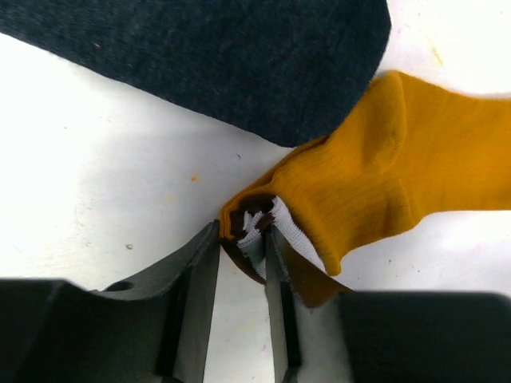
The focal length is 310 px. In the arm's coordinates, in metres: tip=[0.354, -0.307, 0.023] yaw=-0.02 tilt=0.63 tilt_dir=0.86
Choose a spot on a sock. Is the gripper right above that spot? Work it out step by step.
Sock: pixel (279, 69)
Spot straight below the gripper: (241, 230)
Error right in the picture ~ 0.018 m
Error up in the picture ~ 0.071 m
Picture right, in the arm's axes = (cos(yaw), sin(yaw)) = (cos(-0.02), sin(-0.02)) = (1.000, -0.020)
Picture up, in the arm's axes = (-sin(yaw), cos(yaw)) = (0.020, 1.000)
Move = error right * picture right + error up * picture up = 0.018 * (1.000, -0.020) + 0.071 * (0.020, 1.000) = (0.019, 0.071) m
Goal = tip + move = (0.354, -0.307) + (0.019, 0.071) = (0.373, -0.236) m
Length of the move = sqrt(0.019**2 + 0.071**2) = 0.073 m
Lined up (within 0.02 m)? 0.073 >= 0.02, so no
